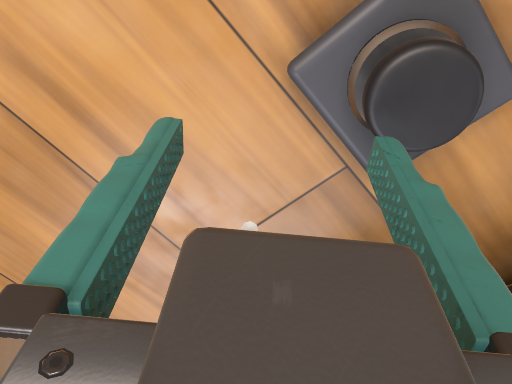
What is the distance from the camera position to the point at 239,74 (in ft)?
0.732

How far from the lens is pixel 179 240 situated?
11.58 inches

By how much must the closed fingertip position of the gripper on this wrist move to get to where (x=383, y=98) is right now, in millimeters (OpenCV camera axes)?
(48, -21, 4)

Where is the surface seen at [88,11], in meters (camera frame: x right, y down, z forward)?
(-0.090, -0.097, 0.208)

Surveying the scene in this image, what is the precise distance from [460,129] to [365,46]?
0.059 meters

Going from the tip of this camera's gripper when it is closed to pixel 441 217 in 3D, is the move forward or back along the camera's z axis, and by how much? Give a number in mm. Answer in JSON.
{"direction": "back", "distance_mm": 54}

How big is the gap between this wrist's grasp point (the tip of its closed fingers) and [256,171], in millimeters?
91

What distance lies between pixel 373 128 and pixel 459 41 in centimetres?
5.8

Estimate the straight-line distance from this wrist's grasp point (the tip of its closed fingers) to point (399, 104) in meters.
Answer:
0.059

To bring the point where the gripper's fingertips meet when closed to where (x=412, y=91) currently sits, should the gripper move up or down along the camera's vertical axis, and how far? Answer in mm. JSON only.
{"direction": "up", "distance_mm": 24}

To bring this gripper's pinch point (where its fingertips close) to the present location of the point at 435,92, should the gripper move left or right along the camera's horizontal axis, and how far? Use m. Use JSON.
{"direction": "right", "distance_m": 0.070}

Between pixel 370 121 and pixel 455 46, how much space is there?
4.5cm

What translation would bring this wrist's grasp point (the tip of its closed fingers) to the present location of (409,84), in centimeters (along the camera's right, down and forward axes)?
(5.8, -2.6, 0.1)

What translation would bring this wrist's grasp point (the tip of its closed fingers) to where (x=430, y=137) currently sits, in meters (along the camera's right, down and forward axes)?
(0.073, -0.005, 0.013)

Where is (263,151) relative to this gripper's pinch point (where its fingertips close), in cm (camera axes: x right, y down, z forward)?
(-0.4, -0.6, 8.2)

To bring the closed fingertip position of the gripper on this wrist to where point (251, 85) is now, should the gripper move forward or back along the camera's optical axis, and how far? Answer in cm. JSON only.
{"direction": "forward", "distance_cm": 5.9}

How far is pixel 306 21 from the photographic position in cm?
20.6

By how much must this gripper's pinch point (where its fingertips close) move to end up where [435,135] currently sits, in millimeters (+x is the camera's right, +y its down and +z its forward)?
(75, -6, 13)

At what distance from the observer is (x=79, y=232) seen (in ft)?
0.315

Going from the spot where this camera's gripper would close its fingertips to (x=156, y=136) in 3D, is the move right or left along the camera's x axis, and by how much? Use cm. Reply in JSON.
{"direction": "left", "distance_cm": 4.6}
